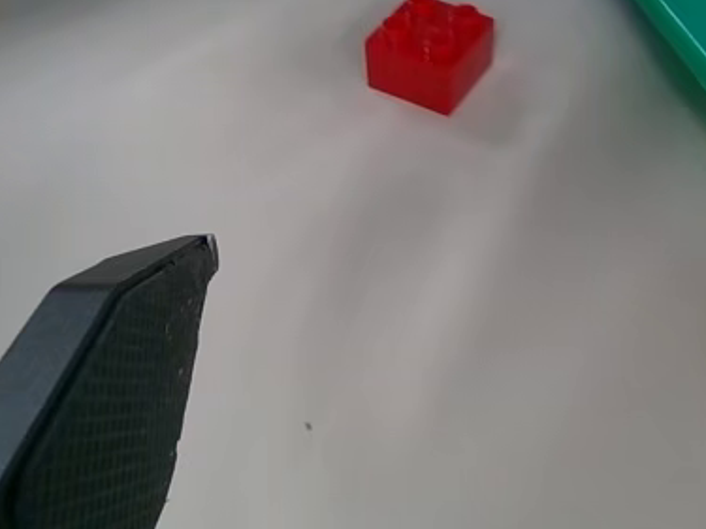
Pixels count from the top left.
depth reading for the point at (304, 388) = 18.8 centimeters
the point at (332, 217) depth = 21.7 centimeters
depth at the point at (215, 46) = 26.4 centimeters
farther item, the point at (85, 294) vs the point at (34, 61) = the point at (34, 61)
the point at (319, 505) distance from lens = 17.1 centimeters
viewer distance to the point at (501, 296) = 19.9 centimeters
